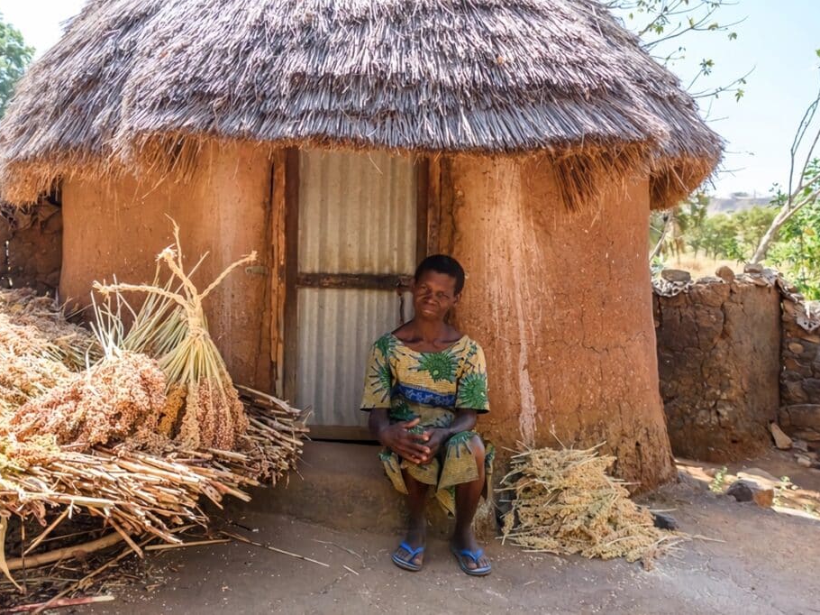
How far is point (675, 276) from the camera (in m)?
5.680
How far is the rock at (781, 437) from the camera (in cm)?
559.4
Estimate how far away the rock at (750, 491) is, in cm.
429.3
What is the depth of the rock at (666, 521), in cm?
373.4
